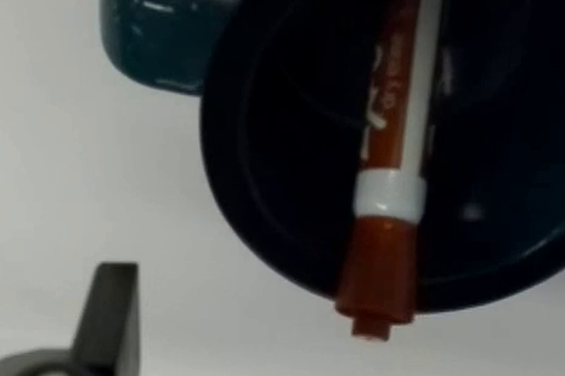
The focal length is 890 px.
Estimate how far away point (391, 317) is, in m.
0.217
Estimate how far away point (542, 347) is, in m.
0.343
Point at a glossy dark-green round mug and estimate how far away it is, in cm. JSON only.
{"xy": [244, 6], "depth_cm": 19.6}
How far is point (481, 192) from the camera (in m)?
0.245
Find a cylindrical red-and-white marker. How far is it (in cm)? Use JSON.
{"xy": [374, 300], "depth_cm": 21.6}
